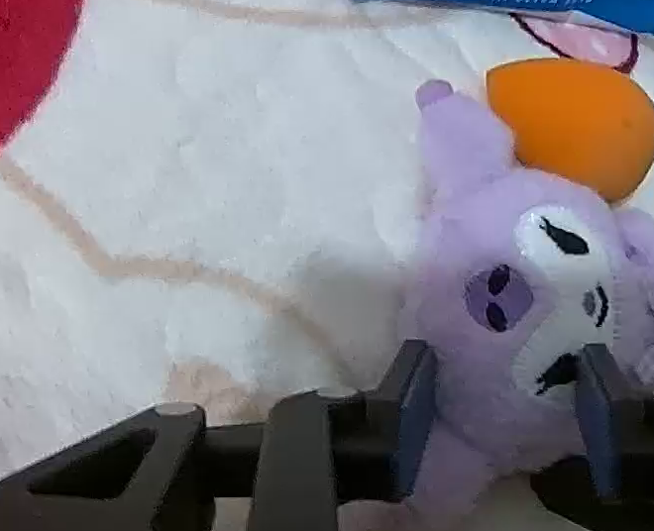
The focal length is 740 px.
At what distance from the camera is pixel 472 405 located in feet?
0.49

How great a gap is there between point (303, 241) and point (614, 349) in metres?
0.08

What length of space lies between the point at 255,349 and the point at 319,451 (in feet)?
0.24

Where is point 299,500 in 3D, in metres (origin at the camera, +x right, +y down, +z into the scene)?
(-0.004, 0.026, 0.080)

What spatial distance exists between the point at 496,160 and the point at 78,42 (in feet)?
0.35

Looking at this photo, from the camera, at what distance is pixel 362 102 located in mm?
196

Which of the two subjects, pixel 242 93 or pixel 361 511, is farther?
pixel 242 93

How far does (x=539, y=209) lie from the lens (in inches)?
6.01

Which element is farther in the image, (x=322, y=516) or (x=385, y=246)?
(x=385, y=246)

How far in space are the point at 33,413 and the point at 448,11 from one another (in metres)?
0.17

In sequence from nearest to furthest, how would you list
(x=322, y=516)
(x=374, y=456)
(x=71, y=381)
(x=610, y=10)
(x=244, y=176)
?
(x=322, y=516), (x=374, y=456), (x=71, y=381), (x=244, y=176), (x=610, y=10)

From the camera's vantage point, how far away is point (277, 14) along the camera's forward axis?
0.19 metres

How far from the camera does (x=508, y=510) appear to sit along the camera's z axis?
17.3cm

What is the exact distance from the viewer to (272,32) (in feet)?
0.63

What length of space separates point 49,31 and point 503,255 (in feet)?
0.40

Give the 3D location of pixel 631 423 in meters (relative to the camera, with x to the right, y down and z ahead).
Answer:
(0.046, 0.025, 0.105)

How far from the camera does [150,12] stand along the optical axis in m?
0.18

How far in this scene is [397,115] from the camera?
7.84 inches

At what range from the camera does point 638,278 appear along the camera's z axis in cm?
15.8

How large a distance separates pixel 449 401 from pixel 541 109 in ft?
0.29

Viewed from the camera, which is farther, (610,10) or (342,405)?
(610,10)

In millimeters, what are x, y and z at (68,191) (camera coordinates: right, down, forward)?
(-59, -15, 160)

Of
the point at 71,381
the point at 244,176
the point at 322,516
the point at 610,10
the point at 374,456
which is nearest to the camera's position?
the point at 322,516
